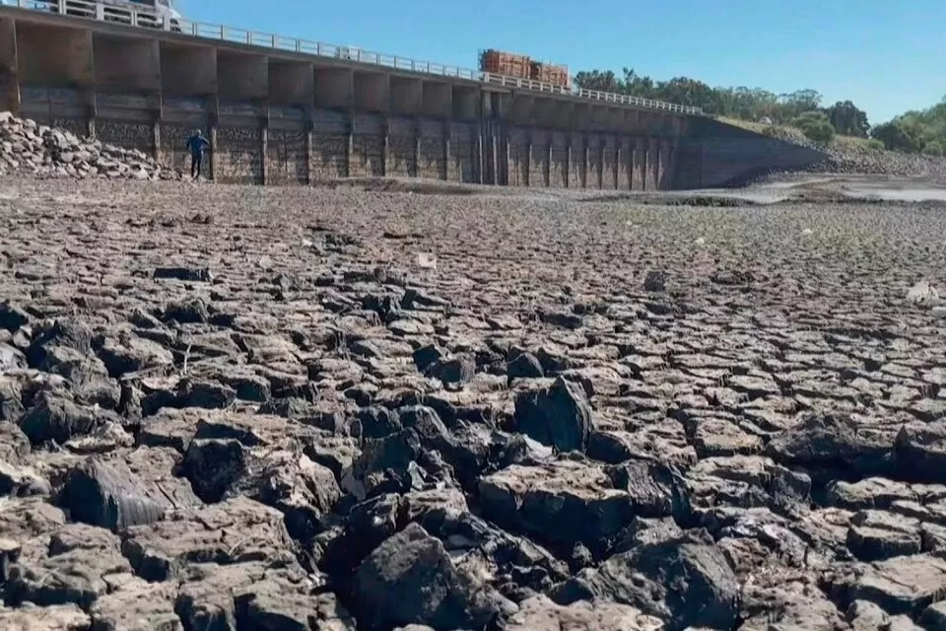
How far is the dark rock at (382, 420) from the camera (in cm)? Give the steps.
Opposite edges: (357, 417), (399, 417)
True span ≈ 13.7 cm
Span in the image = 399 - 357 = 42 px
Focal length ≈ 960 px
Depth = focal length × true span / span in the image = 960 × 13.7 / 42 = 313.1 cm
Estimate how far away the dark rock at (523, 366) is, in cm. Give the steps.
Opposite edges: (506, 370), (543, 370)
True span ≈ 16.1 cm
Span in the image = 543 - 506 = 37 px
Depth = focal length × true span / span in the image = 960 × 16.1 / 37 = 417.7 cm
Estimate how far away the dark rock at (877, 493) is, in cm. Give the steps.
Opposite edges: (826, 501), (916, 494)
True span ≈ 26.7 cm
Span in the image = √((916 - 826)² + (501 - 494)²) = 90 px
Depth = focal length × true span / span in the image = 960 × 26.7 / 90 = 284.8 cm
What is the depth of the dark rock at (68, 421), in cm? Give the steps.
Opposite edges: (17, 421), (109, 418)
True span ≈ 28.6 cm
Span in the image = √((109 - 17)² + (421 - 418)²) = 92 px
Depth = focal length × true span / span in the image = 960 × 28.6 / 92 = 298.4 cm
